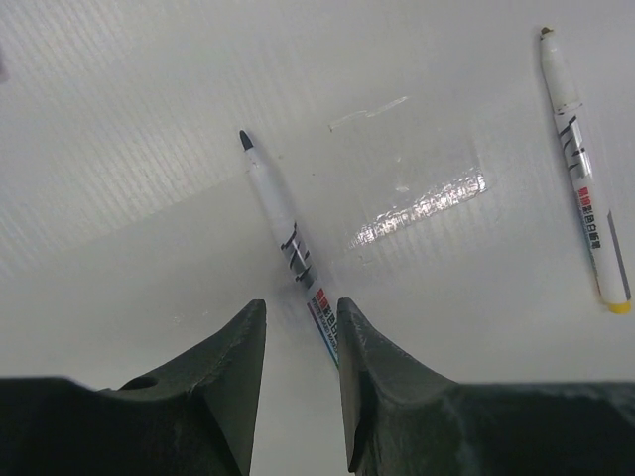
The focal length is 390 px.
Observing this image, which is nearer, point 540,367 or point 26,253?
point 26,253

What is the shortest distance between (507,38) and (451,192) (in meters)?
0.059

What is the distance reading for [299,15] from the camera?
0.130m

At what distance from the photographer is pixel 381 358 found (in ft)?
0.304

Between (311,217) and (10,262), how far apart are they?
11.8 centimetres

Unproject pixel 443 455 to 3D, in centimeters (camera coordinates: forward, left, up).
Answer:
(4.2, -1.3, -2.4)

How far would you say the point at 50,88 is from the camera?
5.12 inches

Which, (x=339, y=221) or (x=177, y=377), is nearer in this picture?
(x=177, y=377)

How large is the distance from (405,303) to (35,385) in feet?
0.493

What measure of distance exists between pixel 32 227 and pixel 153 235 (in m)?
0.045

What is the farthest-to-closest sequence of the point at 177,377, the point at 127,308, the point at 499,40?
the point at 127,308 > the point at 499,40 > the point at 177,377

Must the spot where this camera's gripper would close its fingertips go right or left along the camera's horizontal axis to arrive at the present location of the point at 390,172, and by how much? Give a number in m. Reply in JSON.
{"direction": "right", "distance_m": 0.035}

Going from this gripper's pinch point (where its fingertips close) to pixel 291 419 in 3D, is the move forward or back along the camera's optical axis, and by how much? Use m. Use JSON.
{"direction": "forward", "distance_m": 0.039}

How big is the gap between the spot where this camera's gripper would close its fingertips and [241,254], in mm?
32

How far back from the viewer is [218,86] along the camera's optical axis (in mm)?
135

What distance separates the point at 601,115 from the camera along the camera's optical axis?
151 millimetres

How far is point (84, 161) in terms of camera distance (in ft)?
0.455

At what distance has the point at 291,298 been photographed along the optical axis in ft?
0.541

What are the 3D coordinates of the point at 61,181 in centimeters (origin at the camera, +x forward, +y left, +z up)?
(14.0, 9.6, 2.2)

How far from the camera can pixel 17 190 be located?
0.459ft

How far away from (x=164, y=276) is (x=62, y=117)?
6.7 centimetres

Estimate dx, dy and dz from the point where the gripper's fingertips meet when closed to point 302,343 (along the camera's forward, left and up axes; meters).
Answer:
(0.025, 0.001, -0.021)

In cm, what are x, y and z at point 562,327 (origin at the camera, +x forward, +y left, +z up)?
(18.3, -11.5, -4.1)

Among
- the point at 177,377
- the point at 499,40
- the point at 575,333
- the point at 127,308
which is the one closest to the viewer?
the point at 177,377

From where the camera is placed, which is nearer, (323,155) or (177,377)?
(177,377)

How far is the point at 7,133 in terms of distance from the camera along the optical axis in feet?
0.438

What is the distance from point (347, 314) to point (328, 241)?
0.036m
